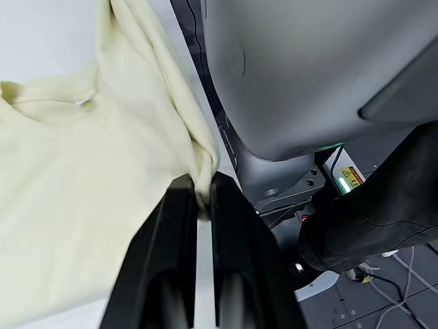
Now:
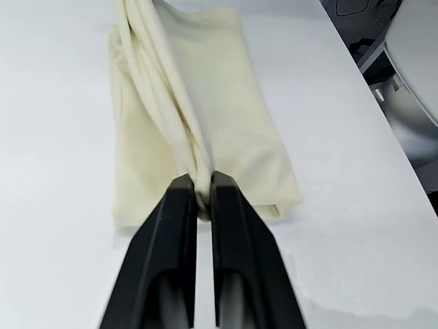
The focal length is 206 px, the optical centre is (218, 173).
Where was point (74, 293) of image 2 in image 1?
out of view
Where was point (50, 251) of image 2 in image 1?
out of view
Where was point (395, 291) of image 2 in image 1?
out of view
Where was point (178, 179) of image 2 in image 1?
on the gripper
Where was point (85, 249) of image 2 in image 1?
out of view
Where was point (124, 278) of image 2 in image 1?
on the gripper
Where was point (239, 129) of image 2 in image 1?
[26, 199]
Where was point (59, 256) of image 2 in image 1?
out of view
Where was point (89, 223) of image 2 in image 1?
out of view
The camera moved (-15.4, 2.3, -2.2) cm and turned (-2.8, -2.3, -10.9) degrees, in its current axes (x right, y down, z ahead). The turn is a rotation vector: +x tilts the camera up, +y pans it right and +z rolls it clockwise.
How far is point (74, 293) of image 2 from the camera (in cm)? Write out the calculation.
Match in image 1: out of view, so can't triangulate
Depth ≈ 13.2 cm
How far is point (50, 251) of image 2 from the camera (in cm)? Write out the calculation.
Match in image 1: out of view, so can't triangulate
Depth ≈ 14.2 cm
